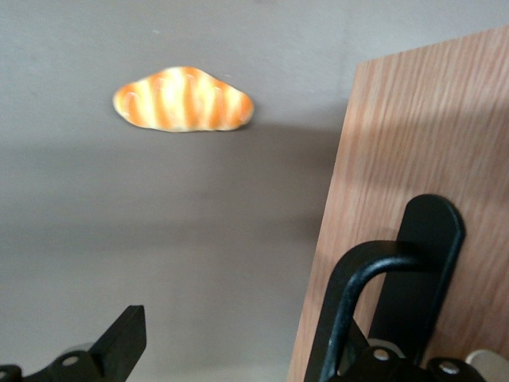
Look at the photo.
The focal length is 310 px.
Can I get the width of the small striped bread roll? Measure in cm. Probably around 6.2 cm.
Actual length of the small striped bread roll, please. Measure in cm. Somewhere around 13.5 cm.
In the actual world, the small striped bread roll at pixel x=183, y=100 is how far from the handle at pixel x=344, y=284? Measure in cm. I'd say 23.9 cm.
